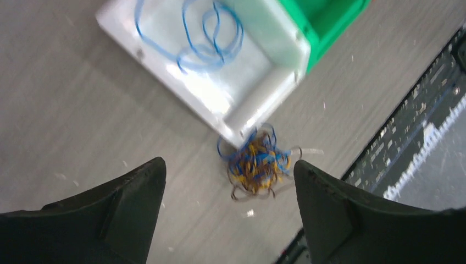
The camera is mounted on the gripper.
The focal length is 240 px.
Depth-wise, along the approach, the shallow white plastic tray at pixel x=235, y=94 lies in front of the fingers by fourteen centimetres.
